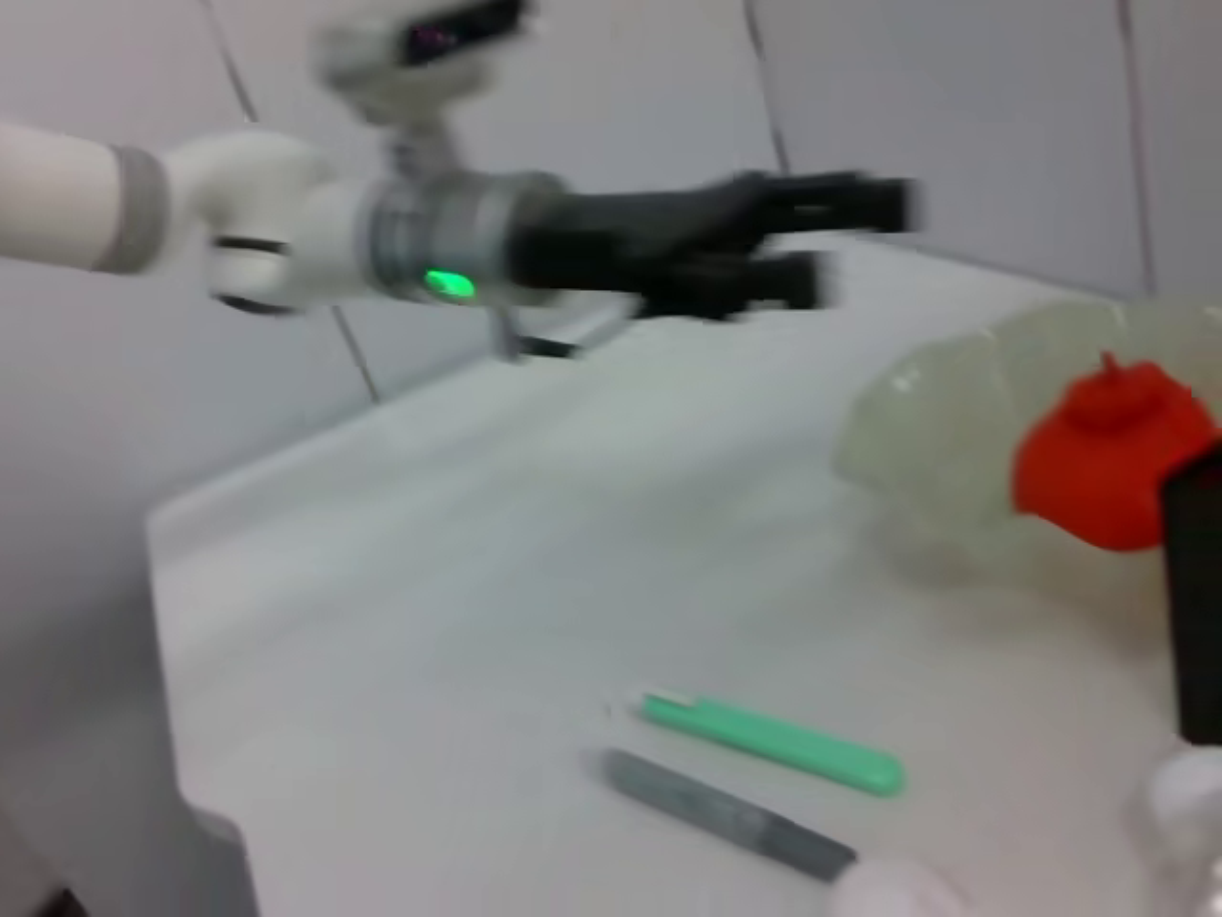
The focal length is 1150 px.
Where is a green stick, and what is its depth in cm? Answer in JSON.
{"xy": [776, 744], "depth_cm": 45.4}
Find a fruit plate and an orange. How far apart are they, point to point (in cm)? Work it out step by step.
Fruit plate: at (934, 442), depth ~ 58.6 cm
Orange: at (1110, 453), depth ~ 48.9 cm
Offset in the image plane ~ 4.8 cm
Depth offset = 58.6 - 48.9 = 9.7 cm
Total distance = sqrt(offset in the image plane**2 + depth offset**2) = sqrt(4.8**2 + 9.7**2) = 10.8 cm
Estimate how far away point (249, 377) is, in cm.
90.3
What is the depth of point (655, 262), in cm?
45.5
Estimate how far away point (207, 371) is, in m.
0.888
